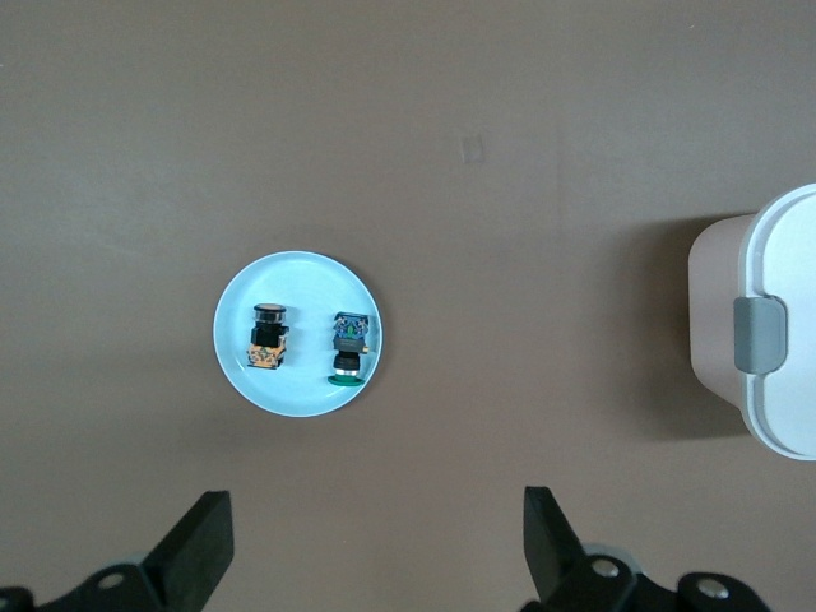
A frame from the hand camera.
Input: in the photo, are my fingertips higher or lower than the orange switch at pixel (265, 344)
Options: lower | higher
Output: lower
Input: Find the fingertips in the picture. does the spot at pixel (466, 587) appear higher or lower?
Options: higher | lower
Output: lower
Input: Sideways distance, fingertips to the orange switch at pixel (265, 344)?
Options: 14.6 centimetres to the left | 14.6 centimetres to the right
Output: 14.6 centimetres to the left
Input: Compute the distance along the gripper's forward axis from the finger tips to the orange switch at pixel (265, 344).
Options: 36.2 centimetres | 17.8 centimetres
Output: 36.2 centimetres
